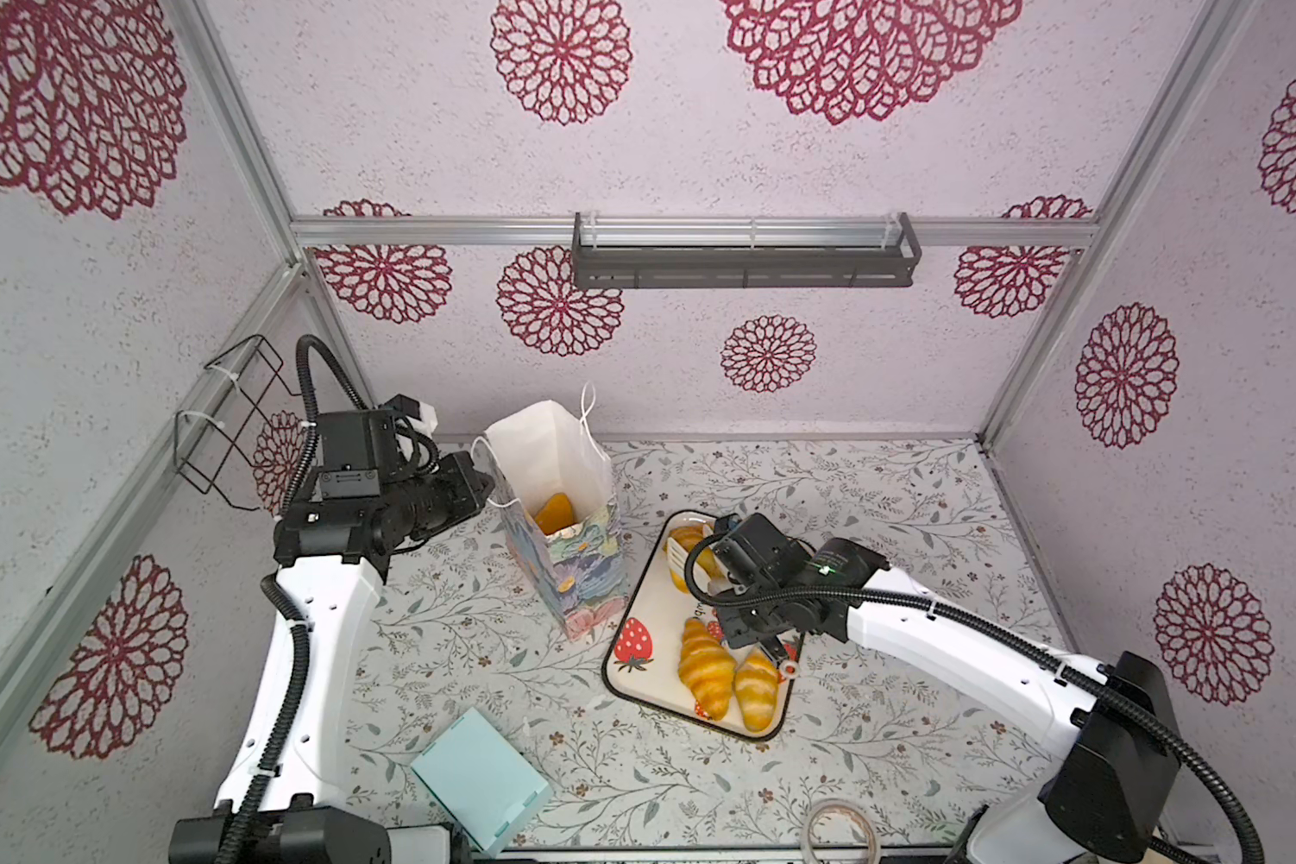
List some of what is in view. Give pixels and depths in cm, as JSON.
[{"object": "floral paper bag", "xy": [548, 466], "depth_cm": 101.7}, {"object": "bread inside bag", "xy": [558, 511], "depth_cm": 104.2}]
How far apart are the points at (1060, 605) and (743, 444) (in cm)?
60.1
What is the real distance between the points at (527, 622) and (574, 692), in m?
0.139
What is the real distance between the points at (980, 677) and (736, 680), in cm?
45.6
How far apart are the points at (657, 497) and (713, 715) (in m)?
0.412
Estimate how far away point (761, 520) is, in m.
0.628
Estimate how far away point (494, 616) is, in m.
0.998
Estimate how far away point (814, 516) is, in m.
1.127
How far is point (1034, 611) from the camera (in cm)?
100.6
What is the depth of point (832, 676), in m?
0.939
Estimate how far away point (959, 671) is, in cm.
49.5
